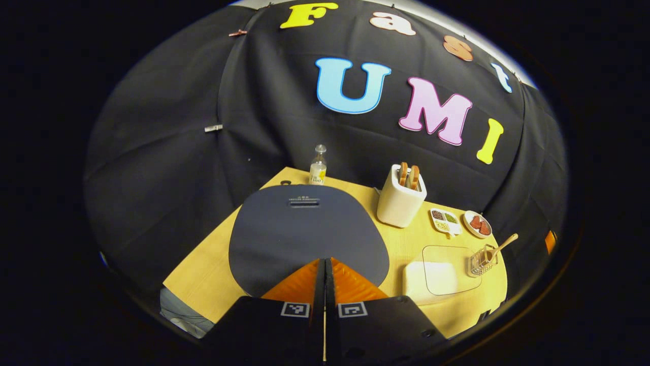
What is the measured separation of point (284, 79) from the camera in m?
0.561

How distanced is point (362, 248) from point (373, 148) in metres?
0.563

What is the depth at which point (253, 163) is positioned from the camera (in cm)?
78.8

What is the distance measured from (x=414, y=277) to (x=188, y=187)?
3.198 feet

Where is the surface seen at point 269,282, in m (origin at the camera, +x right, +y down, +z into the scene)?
(-0.060, 0.118, 0.139)

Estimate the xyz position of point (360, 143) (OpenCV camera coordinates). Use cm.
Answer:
(15.4, -20.9, 66.0)

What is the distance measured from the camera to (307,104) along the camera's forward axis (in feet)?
2.008

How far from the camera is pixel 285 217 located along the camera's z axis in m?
0.230

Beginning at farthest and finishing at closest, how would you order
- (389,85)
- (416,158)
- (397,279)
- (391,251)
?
(416,158) → (389,85) → (391,251) → (397,279)

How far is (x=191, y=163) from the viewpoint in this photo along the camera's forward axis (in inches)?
22.65

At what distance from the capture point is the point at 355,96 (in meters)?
0.564

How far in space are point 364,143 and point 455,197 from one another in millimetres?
611

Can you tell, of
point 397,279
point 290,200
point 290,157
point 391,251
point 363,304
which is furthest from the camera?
point 290,157

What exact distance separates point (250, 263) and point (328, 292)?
4.53 inches

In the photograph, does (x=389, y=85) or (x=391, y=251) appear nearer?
(x=391, y=251)

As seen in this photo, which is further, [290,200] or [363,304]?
[290,200]

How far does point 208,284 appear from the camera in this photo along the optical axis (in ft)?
0.773

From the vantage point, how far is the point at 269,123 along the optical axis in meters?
0.669

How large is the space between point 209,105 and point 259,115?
286 mm

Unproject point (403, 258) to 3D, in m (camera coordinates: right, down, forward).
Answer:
(0.232, 0.240, 0.396)

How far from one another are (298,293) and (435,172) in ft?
2.619

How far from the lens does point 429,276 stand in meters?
0.300

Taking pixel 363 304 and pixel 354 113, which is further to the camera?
pixel 354 113
